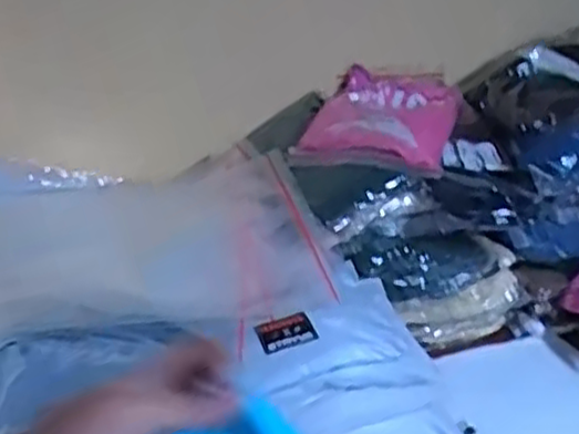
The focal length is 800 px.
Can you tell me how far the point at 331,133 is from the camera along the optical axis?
1.04 metres

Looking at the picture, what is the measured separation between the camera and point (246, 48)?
1.47 meters

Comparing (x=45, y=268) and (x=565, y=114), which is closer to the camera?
(x=45, y=268)

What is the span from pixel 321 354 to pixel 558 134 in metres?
0.49

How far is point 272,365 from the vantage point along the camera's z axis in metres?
0.81

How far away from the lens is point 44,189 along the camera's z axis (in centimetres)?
106.4

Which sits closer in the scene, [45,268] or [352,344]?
[352,344]

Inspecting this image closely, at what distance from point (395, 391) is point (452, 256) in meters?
0.24

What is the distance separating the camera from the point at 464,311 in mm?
1092

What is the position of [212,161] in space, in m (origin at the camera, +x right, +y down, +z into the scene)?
(-0.110, -0.079, 1.135)

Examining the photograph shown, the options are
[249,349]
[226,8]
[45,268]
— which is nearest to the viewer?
[249,349]

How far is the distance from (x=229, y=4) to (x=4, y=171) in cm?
47.7

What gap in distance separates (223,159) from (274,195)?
140 mm

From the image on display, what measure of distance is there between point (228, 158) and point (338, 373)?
0.41 metres

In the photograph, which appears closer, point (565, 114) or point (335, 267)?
point (335, 267)

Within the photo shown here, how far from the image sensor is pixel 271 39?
152.0 cm

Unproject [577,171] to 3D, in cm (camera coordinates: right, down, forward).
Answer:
(38.8, -6.2, 109.6)

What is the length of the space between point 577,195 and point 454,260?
8.81 inches

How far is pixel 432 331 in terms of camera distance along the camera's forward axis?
107.7 centimetres

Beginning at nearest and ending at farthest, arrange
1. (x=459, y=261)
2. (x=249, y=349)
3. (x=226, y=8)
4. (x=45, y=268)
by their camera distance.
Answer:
(x=249, y=349), (x=45, y=268), (x=459, y=261), (x=226, y=8)

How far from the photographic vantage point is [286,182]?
1.03 meters

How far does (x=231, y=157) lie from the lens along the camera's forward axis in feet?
3.66

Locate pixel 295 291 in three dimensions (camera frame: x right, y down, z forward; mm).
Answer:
(6, 82, 888)
